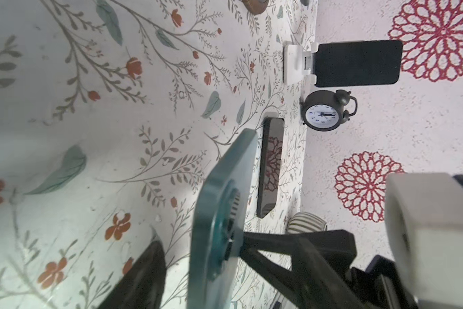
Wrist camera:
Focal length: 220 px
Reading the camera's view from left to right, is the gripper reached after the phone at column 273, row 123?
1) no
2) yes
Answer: 1
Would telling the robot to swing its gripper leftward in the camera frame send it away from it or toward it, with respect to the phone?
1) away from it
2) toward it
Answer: 1
